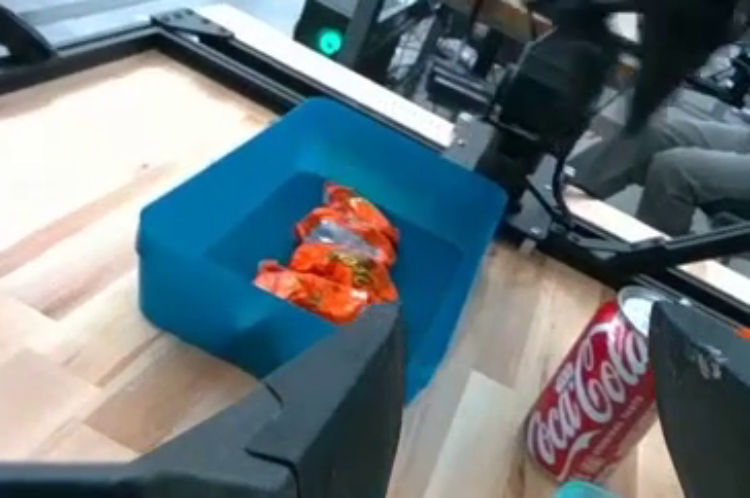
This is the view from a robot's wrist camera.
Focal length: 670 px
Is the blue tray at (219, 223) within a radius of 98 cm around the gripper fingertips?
yes

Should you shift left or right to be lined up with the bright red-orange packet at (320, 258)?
left

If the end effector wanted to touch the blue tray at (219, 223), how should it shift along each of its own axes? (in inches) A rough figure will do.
left 7 in / down 4 in / forward 13 in

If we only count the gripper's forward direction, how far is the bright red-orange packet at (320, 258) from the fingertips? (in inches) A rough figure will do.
~13 in

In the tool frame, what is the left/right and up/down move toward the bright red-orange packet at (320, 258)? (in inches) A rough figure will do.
left 5 in / down 5 in

